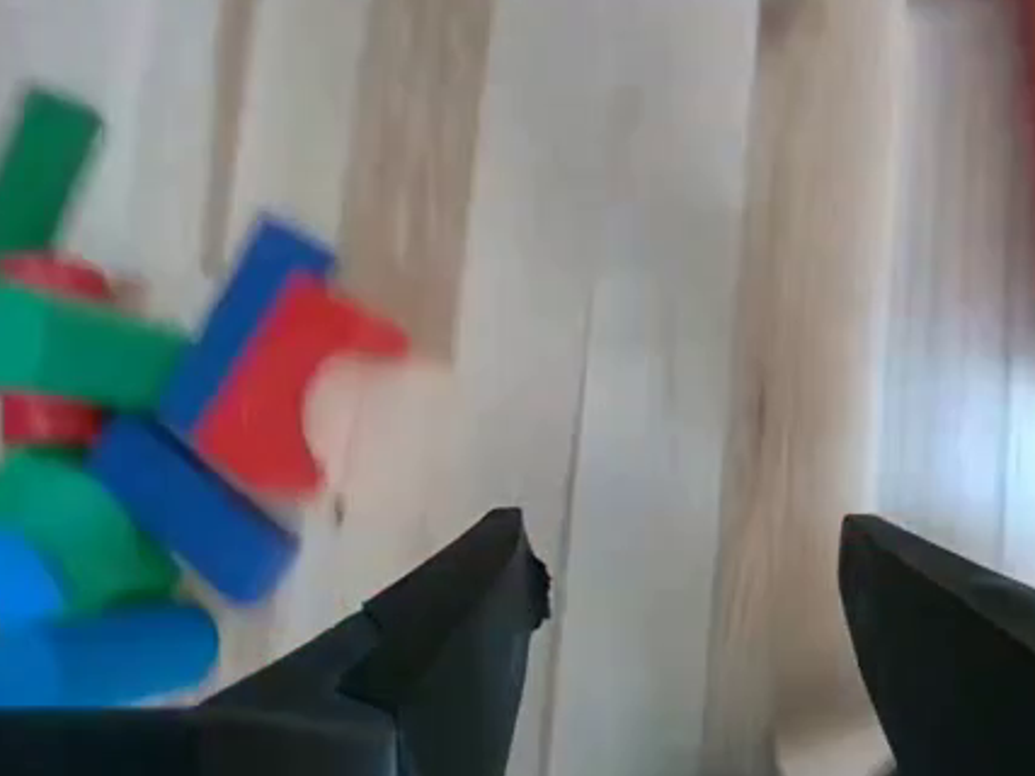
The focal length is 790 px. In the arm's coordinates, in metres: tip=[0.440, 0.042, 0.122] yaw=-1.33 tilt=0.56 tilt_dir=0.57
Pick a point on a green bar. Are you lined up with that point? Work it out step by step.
Green bar: pixel (54, 134)
Where the gripper would land: (743, 540)
Offset right in the image ≈ -0.234 m
Offset up in the image ≈ 0.139 m
Image right, in the arm's axes = (cos(yaw), sin(yaw)) = (cos(-1.33), sin(-1.33)) = (0.238, -0.971)
Image up, in the arm's axes = (-sin(yaw), cos(yaw)) = (0.971, 0.238)
Move = offset right · image right + offset up · image up = -0.234 · (0.238, -0.971) + 0.139 · (0.971, 0.238) = (0.079, 0.260) m
Target = tip + move = (0.440, 0.042) + (0.079, 0.260) = (0.519, 0.302) m
Distance to move = √(0.079² + 0.260²) = 0.272 m
Lined up (within 0.02 m)? 0.272 ≥ 0.02, so no
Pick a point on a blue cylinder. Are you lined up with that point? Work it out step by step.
Blue cylinder: pixel (103, 660)
Where the gripper would land: (743, 540)
Offset right in the image ≈ -0.171 m
Offset up in the image ≈ -0.033 m
Image right, in the arm's axes = (cos(yaw), sin(yaw)) = (cos(-1.33), sin(-1.33)) = (0.238, -0.971)
Image up, in the arm's axes = (-sin(yaw), cos(yaw)) = (0.971, 0.238)
Move = offset right · image right + offset up · image up = -0.171 · (0.238, -0.971) + (-0.033) · (0.971, 0.238) = (-0.073, 0.158) m
Target = tip + move = (0.440, 0.042) + (-0.073, 0.158) = (0.367, 0.200) m
Distance to move = √((-0.073)² + 0.158²) = 0.174 m
Lined up (within 0.02 m)? 0.174 ≥ 0.02, so no
